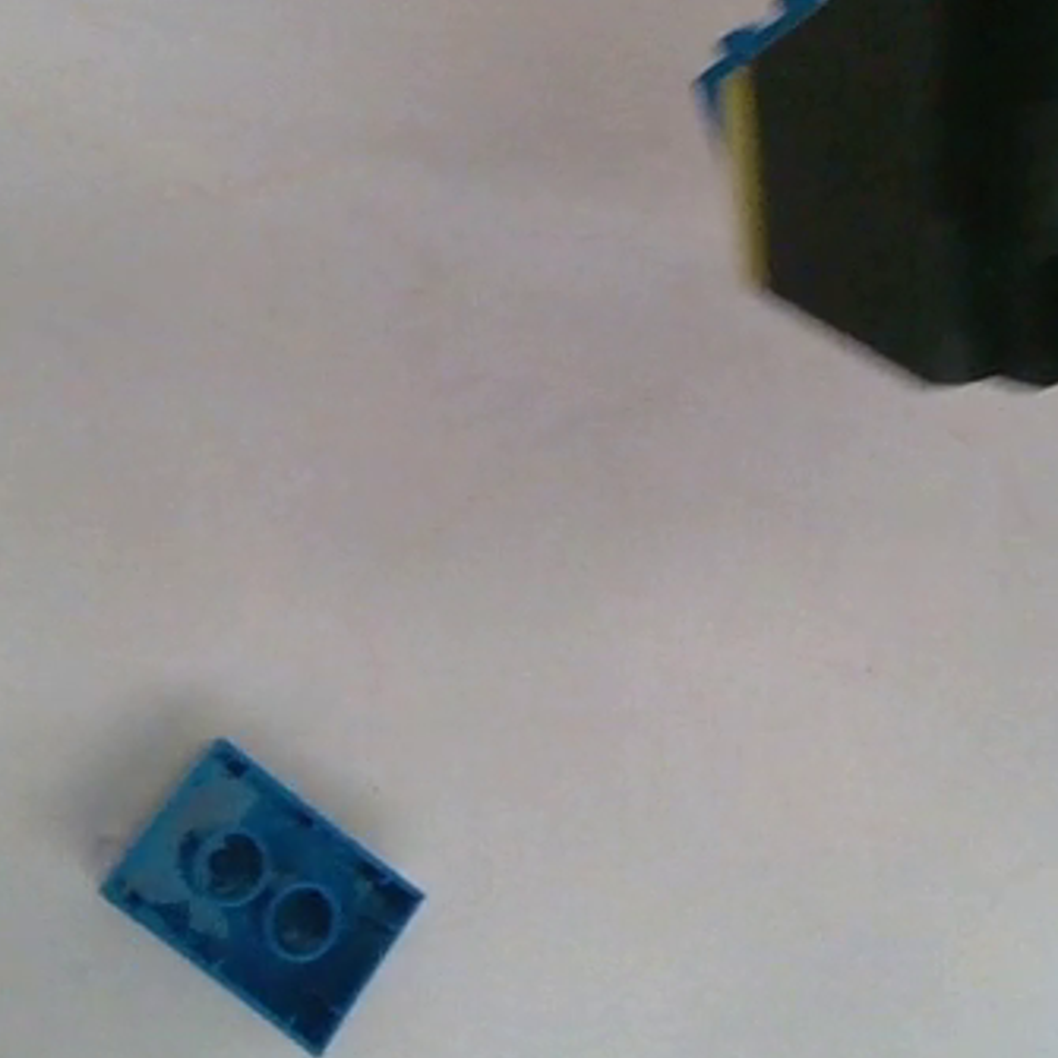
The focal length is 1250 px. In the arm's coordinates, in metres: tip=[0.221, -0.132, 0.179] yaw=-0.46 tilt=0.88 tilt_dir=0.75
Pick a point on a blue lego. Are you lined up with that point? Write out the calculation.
Blue lego: at (238, 876)
Spot straight below the gripper: (251, 818)
Offset right in the image: about -0.002 m
Offset up in the image: about -0.010 m
Image right, in the arm's axes = (cos(yaw), sin(yaw)) = (cos(-0.46), sin(-0.46)) = (0.896, -0.444)
Image up, in the arm's axes = (-sin(yaw), cos(yaw)) = (0.444, 0.896)
Move = offset right * image right + offset up * image up = -0.002 * (0.896, -0.444) + (-0.010) * (0.444, 0.896) = (-0.006, -0.008) m
New position = tip + move = (0.221, -0.132) + (-0.006, -0.008) = (0.215, -0.140) m
Length of the move = sqrt((-0.006)^2 + (-0.008)^2) = 0.010 m
Lined up (within 0.02 m)? 0.010 < 0.02, so yes
